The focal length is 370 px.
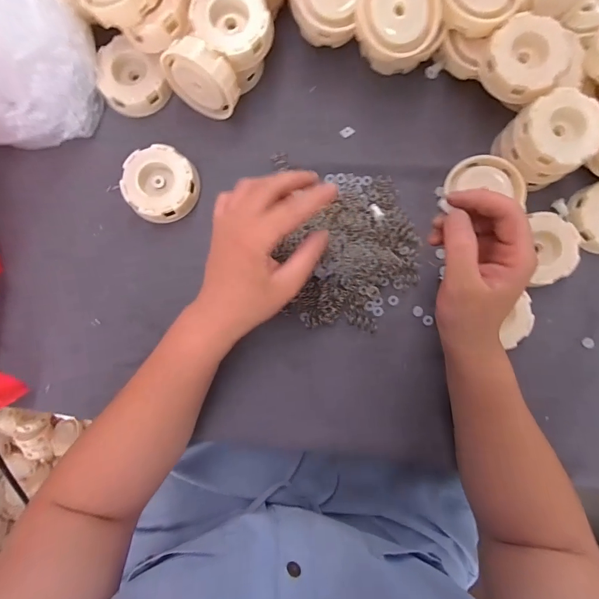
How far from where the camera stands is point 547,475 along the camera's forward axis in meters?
0.291

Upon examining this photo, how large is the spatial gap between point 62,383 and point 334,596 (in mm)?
287

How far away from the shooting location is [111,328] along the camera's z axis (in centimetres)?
34.3

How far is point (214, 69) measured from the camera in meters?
0.302

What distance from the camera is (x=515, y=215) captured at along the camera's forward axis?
0.759 ft

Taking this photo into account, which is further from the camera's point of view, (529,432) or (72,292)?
(72,292)

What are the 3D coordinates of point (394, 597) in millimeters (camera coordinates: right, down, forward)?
(69, 216, 269)

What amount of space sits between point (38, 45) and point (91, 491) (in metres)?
0.353

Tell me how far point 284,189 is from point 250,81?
157 millimetres

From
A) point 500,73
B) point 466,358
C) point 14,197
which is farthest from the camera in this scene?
point 14,197

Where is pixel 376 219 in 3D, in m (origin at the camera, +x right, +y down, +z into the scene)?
(0.072, -0.075, 0.349)

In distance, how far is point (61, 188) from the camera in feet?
1.148

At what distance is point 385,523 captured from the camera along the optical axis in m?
0.444

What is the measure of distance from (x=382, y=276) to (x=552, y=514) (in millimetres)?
229

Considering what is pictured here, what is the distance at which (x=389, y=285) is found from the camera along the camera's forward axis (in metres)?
0.354

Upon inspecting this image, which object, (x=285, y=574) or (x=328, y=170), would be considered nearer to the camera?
(x=285, y=574)

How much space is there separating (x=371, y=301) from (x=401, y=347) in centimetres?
5.2

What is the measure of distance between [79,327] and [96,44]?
0.845ft

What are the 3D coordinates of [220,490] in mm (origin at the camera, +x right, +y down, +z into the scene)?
(-88, 214, 413)

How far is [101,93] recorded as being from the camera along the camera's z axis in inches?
13.44

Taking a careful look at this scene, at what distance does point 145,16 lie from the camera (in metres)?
0.304

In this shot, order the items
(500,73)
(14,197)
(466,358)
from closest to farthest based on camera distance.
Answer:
1. (466,358)
2. (500,73)
3. (14,197)
